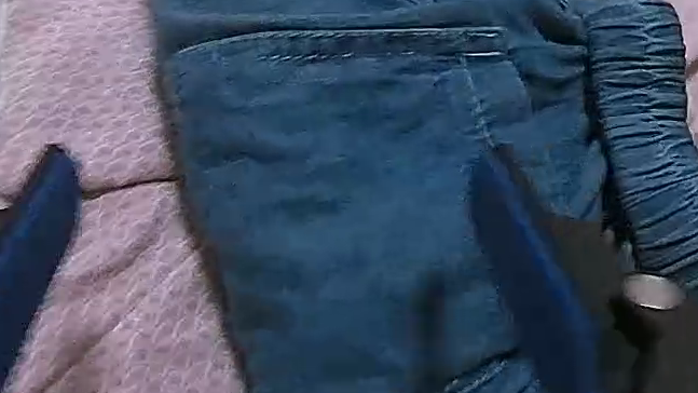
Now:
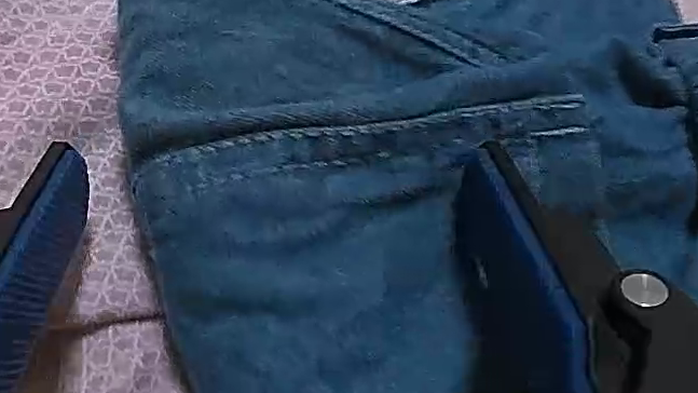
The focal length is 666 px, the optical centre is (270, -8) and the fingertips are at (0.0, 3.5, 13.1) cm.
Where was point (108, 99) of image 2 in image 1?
[139, 21]
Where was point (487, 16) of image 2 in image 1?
out of view
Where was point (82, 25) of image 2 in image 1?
out of view
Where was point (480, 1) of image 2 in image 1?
out of view
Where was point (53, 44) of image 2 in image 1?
out of view
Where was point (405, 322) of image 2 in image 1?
[356, 173]
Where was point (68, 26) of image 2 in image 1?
out of view
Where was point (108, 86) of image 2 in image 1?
[137, 14]
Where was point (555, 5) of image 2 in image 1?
out of view
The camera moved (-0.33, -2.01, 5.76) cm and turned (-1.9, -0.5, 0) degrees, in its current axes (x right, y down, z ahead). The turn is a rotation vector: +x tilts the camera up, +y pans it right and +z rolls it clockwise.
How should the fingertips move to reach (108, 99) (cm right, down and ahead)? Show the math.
Match in image 1: (139, 21)
Lens distortion: small
With the camera's turn undone = (139, 21) rotated by (1.9, 0.5, 0) degrees = (145, -1)
Parallax in y = -1 - 99 = -100 px
Pixels from centre = -1 - (-8) = 7 px
Depth = (focal length × move down - pixels from centre × move ahead) / parallax = (666 × (-2.01) - 7 × 5.76) / (-100) = (-1338.66 - 40.32) / (-100) = -1378.98 / (-100) = 13.8 cm
Right of the camera ≈ -3.5 cm
Down from the camera ≈ 2.3 cm
From the fingertips = (right, down, depth) - fingertips = (-3.5, 2.3, 13.8) - (0.0, 3.5, 13.1) = (-3.5, -1.2, 0.7) cm
Would the fingertips close on that exact spot? maybe
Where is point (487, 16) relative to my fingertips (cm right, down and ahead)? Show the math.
Match in image 1: out of view, so can't triangulate
Depth by eye ≈ 16.4 cm
Right of the camera ≈ 5.5 cm
Down from the camera ≈ 0.6 cm
From the fingertips = (right, down, depth) - fingertips = (5.5, 0.6, 16.4) - (0.0, 3.5, 13.1) = (5.5, -2.9, 3.3) cm
Would the fingertips close on that exact spot? no
